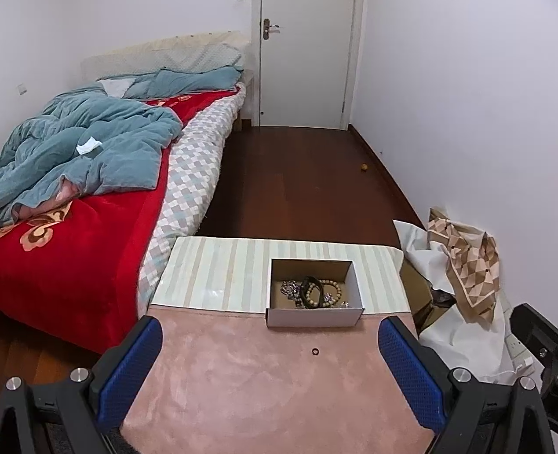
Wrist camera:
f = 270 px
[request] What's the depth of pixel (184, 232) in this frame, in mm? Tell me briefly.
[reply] Somewhere near 707 mm.
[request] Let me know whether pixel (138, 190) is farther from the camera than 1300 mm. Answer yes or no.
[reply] No
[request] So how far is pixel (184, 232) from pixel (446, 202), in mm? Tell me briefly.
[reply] Around 1171 mm.
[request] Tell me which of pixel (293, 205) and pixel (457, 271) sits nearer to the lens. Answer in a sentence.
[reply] That would be pixel (457, 271).
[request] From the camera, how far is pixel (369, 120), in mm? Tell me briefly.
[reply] About 2055 mm from the camera.
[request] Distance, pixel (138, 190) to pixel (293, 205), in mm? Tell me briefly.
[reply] ~970 mm
